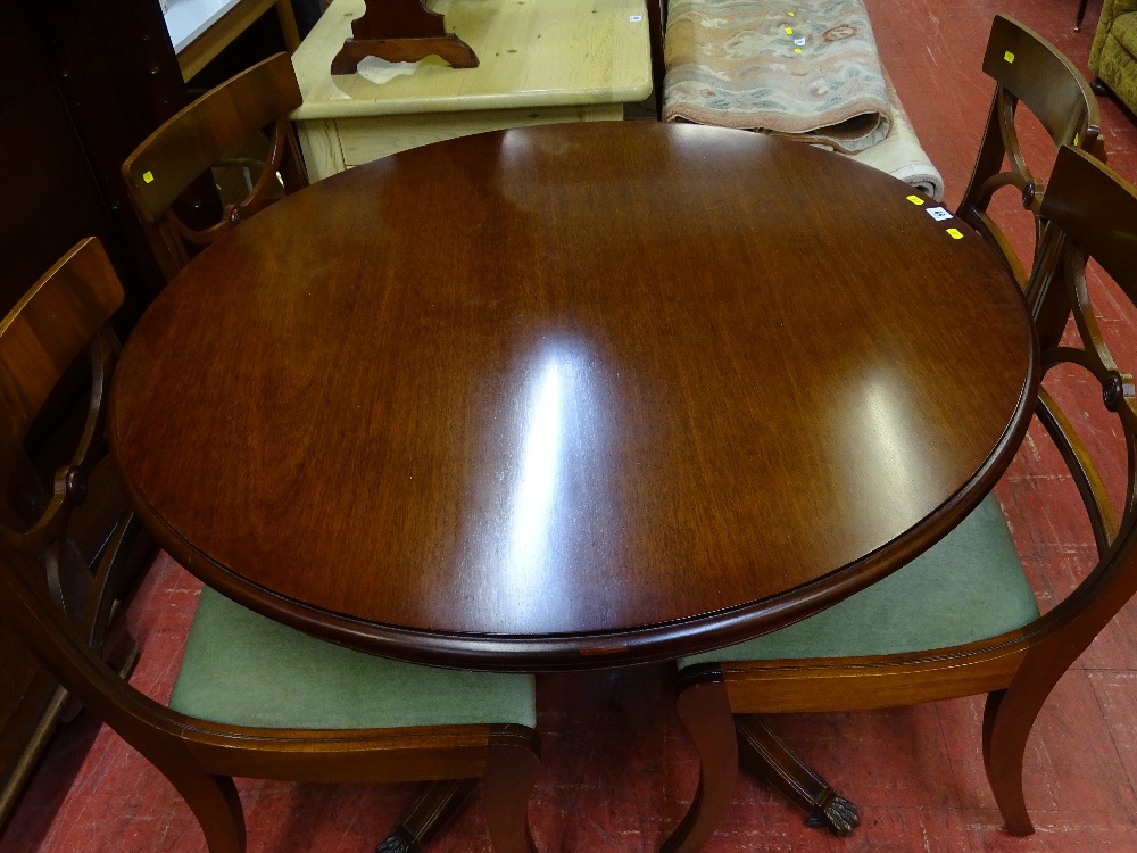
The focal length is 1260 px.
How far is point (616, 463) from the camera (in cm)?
146.9
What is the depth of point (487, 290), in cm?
175.2
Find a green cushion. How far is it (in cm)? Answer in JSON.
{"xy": [326, 679], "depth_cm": 160.1}
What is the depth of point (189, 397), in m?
1.597
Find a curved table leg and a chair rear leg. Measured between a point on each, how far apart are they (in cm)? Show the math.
Curved table leg: pixel (794, 777), depth: about 193.5 cm
Chair rear leg: pixel (1009, 753), depth: about 177.2 cm
Difference across the image: about 28.4 cm
Depth difference = 193.5 - 177.2 = 16.3 cm
Total distance = sqrt(difference across the image^2 + depth difference^2) = sqrt(28.4^2 + 16.3^2) = 32.7 cm
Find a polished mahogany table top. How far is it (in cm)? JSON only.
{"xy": [572, 395], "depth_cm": 156.4}
